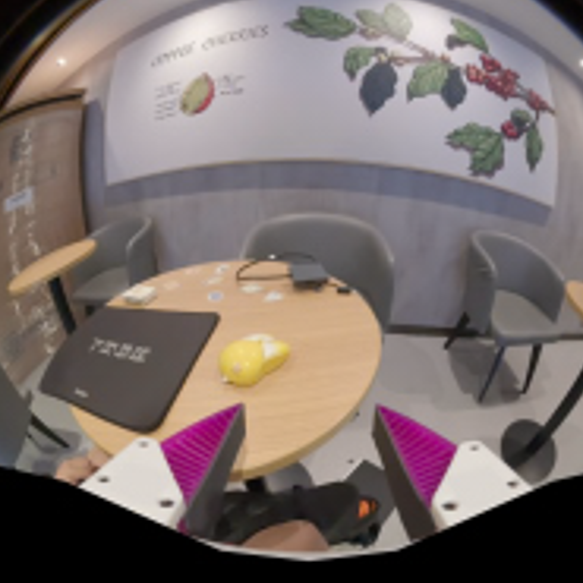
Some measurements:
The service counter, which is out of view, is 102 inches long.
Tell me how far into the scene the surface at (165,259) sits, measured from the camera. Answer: 1.78 m
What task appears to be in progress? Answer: Possibly picking up or sorting tabletop items; the exact task is unclear.
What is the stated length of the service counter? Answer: 102 inches
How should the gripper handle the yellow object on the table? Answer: Grasp it gently around its sides.
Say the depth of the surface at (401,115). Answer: 1.09 m
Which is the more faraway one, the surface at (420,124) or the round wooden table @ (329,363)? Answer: The surface at (420,124)
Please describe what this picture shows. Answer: A gripper with two magenta-lined fingers faces a round wooden table holding a black mat, a yellow object and small scattered items, with grey chairs and a coffee plant poster behind it.
